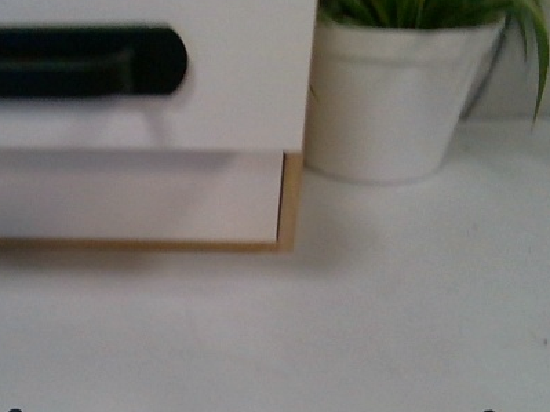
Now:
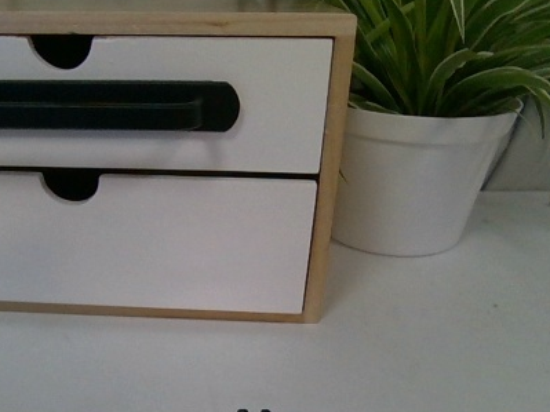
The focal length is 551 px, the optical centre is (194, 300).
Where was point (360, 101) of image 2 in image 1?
[334, 15]
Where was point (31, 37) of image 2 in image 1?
out of view
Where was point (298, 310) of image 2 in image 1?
[273, 240]
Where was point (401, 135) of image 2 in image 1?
[380, 52]
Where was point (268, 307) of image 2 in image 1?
[245, 233]
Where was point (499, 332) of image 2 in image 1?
[478, 252]
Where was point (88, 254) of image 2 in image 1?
[59, 181]
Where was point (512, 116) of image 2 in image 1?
[494, 29]
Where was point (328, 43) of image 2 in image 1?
out of view
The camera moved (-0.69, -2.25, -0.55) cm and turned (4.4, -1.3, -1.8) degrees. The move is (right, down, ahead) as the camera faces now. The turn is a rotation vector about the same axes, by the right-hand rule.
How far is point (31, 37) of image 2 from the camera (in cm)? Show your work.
In image 1: out of view, so can't triangulate
Depth by eye ~ 32.8 cm
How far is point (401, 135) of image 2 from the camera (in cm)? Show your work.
In image 1: (380, 52)
Lens distortion: small
Without the rotation = (380, 52) rotated by (-4.4, 1.3, 1.8) degrees = (395, 105)
Shift in y = 105 - 135 = -30 px
Pixels from centre = 105 - 300 = -195 px
Depth = (focal length * move down - pixels from centre * move ahead) / shift = (551 * (-2.25) - (-195) * (-0.55)) / (-30) = (-1239.75 - 107.25) / (-30) = -1347 / (-30) = 44.9 cm
